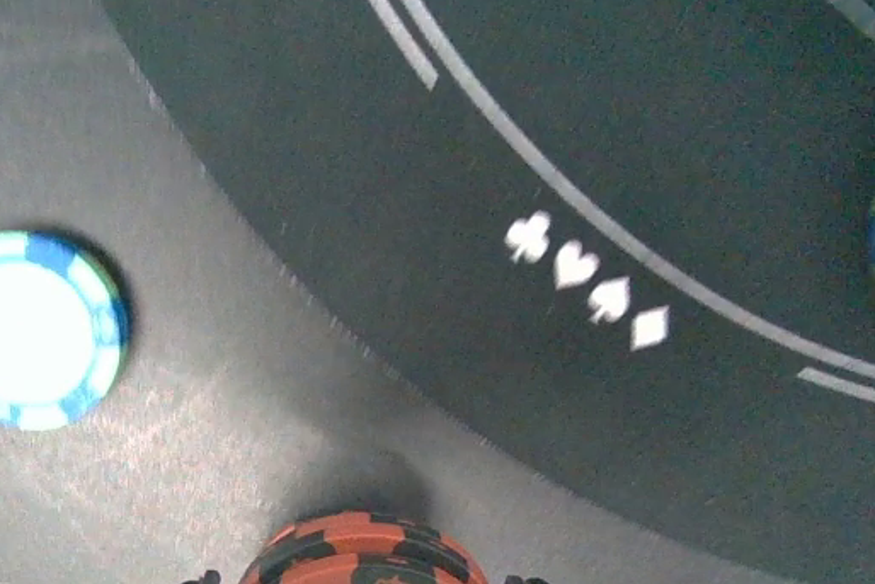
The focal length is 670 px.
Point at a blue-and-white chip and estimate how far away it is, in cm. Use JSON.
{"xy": [24, 329], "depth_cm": 13.5}
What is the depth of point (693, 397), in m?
0.144
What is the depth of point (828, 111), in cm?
12.9
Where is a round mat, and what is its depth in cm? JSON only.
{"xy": [623, 160], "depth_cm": 13.2}
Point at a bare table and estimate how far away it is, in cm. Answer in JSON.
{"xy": [234, 433], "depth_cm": 14.8}
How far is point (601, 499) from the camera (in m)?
0.150
